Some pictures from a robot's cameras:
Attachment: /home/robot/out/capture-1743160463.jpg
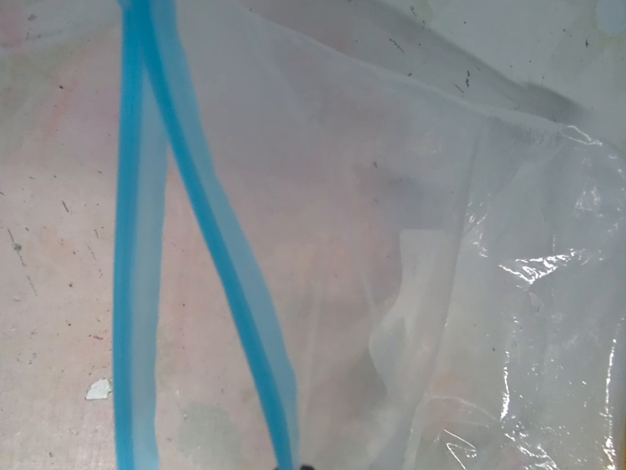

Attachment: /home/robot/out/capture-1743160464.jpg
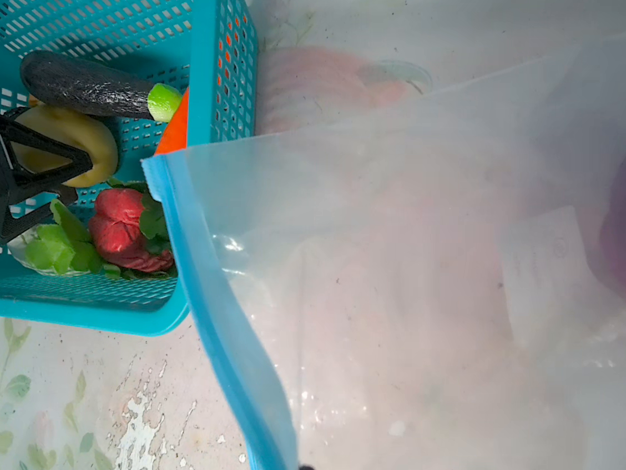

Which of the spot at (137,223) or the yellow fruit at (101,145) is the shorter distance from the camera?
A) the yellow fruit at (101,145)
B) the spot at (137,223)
B) the spot at (137,223)
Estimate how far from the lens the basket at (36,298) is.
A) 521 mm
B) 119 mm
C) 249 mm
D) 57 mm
C) 249 mm
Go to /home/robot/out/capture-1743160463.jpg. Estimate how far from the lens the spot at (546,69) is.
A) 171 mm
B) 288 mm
B) 288 mm
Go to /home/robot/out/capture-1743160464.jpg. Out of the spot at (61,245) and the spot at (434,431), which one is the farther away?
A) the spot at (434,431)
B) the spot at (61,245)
B) the spot at (61,245)
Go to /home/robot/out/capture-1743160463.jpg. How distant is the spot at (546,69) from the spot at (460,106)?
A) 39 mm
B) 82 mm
B) 82 mm
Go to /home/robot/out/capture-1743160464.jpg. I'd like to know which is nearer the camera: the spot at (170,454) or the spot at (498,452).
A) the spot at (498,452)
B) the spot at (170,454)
A) the spot at (498,452)
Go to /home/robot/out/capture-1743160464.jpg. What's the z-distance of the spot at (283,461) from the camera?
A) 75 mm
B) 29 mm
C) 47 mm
A) 75 mm
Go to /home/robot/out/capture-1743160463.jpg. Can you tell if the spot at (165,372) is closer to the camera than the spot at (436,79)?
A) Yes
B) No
A) Yes
